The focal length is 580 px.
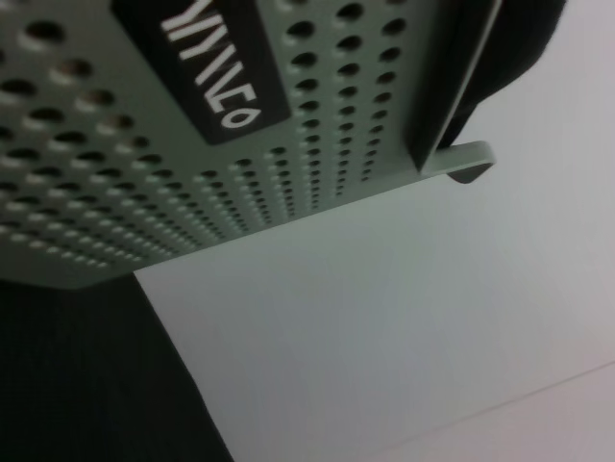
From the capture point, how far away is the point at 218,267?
1.454 ft

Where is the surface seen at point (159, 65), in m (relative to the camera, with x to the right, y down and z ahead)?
(-0.026, -0.031, 0.110)

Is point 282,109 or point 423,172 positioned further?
point 423,172

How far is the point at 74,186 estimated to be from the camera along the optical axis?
148mm

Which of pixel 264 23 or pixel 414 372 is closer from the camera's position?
pixel 264 23

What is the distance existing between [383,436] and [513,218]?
0.766 ft

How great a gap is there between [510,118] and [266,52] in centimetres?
40.1

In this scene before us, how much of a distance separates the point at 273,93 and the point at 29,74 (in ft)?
0.17

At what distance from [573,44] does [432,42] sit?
1.266ft

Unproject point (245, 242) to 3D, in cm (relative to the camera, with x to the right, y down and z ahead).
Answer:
(-4.2, 0.6, 44.3)

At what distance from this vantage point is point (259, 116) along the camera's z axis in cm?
14.1

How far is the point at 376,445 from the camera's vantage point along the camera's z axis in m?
0.55

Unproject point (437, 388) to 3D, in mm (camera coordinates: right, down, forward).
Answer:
(127, 144, 550)

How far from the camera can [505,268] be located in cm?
52.3

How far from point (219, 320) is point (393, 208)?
165 millimetres

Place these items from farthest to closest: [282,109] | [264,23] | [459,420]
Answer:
[459,420] > [282,109] > [264,23]

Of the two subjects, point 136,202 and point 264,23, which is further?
point 136,202

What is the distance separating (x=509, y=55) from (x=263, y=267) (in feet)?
1.08

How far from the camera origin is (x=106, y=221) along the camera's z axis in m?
0.17

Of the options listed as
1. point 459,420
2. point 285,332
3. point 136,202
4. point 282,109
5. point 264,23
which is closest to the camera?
point 264,23

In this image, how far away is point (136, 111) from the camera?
12.1cm

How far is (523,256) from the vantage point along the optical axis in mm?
523

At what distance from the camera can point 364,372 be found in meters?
0.52
